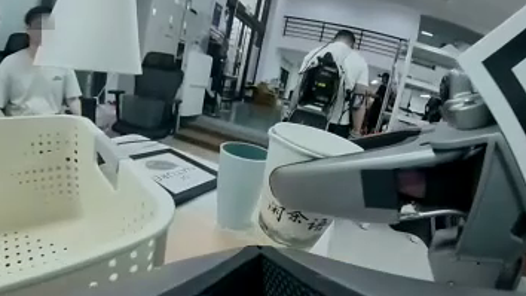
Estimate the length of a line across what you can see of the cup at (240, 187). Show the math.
Physical size ≈ 13.4 cm
Endpoints: (237, 227), (244, 143)
Size in the image = √((244 − 237)² + (227 − 143)²) = 84 px
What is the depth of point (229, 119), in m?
3.988
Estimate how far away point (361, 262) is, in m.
1.406
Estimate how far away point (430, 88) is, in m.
2.127
